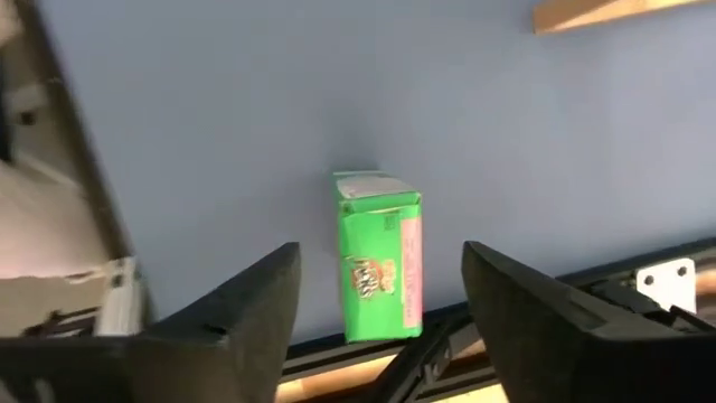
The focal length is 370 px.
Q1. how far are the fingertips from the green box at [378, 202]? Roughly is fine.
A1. roughly 72 mm

